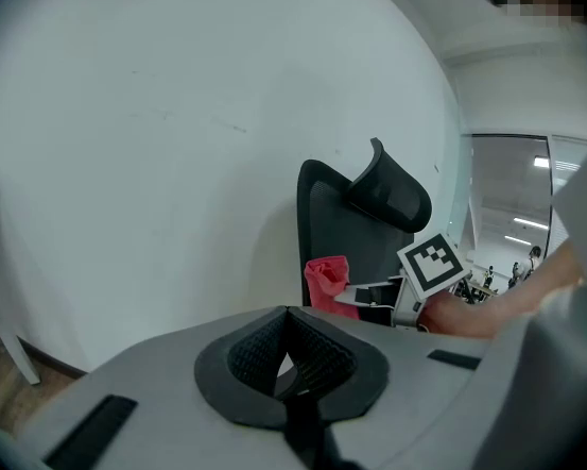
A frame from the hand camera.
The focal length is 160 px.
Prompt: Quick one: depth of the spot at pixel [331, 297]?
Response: Maybe 24.6 centimeters.

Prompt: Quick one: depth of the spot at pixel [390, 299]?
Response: Maybe 18.1 centimeters.

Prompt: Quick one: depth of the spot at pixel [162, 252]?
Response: Maybe 26.6 centimeters.

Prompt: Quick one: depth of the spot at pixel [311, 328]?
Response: Maybe 8.1 centimeters.

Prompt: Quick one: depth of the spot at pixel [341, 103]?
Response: Maybe 38.3 centimeters.

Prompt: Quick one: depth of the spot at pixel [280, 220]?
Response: Maybe 37.3 centimeters.

